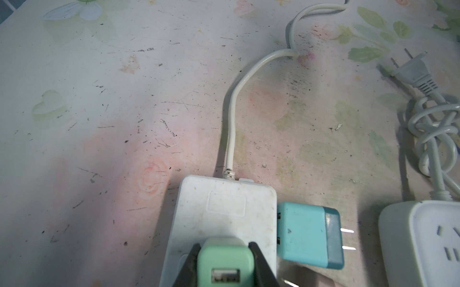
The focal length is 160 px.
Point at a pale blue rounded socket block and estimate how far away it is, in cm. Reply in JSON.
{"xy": [309, 224], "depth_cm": 12.6}
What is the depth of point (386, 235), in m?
0.138
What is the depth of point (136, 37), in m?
0.232
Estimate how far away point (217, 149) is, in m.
0.174
